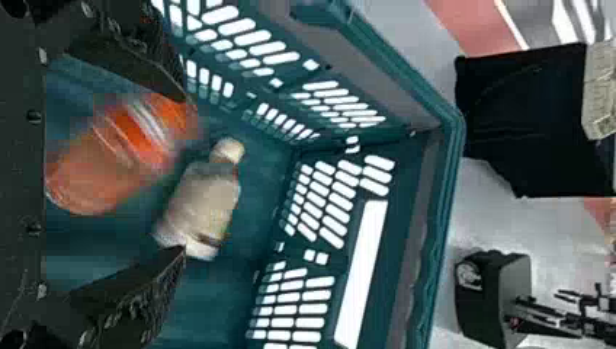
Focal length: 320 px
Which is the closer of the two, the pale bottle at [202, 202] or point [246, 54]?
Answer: point [246, 54]
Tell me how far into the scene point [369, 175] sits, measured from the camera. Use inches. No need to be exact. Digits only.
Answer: 14
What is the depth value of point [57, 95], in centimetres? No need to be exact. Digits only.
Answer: 30
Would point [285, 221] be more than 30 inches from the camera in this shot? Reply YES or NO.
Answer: NO
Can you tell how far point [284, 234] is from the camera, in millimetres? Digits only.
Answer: 427
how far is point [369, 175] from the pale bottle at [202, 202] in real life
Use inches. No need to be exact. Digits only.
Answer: 7
